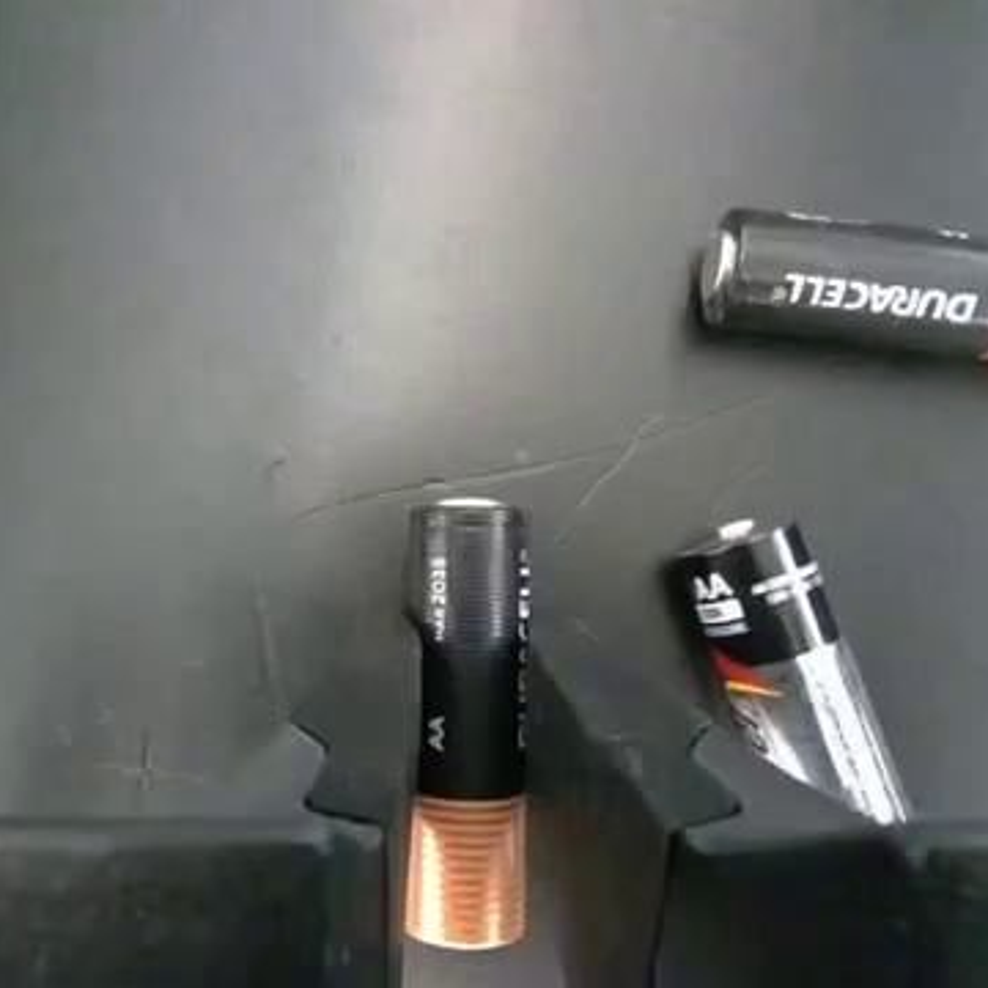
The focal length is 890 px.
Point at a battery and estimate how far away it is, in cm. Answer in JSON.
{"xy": [887, 286], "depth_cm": 9.4}
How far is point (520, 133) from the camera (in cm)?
10.8
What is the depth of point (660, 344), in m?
0.106
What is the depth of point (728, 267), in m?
0.097
